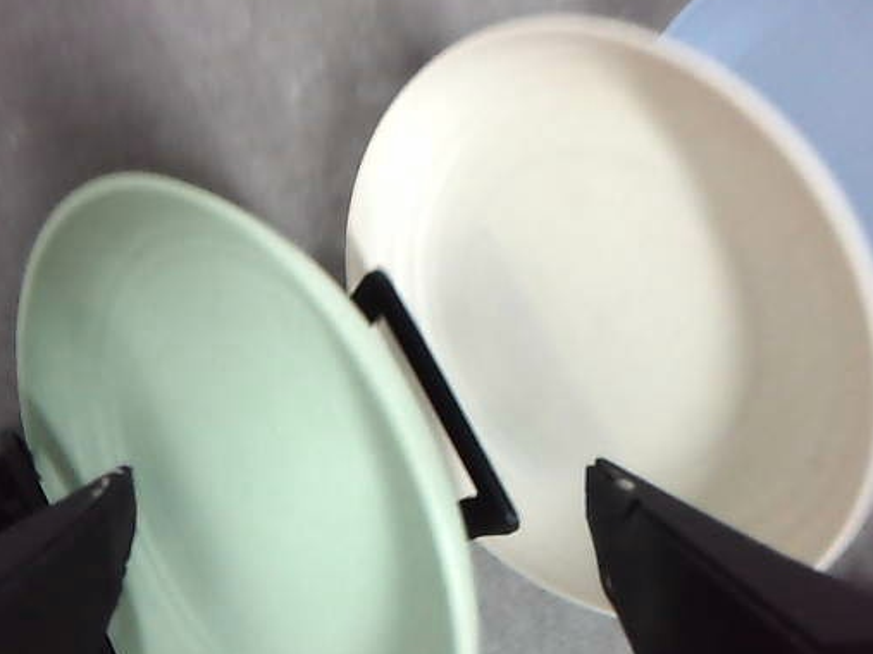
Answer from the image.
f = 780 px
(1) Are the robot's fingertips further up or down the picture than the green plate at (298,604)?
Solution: up
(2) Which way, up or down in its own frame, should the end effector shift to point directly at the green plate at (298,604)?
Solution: down
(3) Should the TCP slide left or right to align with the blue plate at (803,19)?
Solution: right
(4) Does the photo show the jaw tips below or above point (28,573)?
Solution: above
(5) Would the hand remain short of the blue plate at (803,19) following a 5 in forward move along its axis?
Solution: yes
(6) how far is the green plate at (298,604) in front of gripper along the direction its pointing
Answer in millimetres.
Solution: 73
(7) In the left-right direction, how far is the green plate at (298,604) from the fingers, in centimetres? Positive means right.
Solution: -1.9
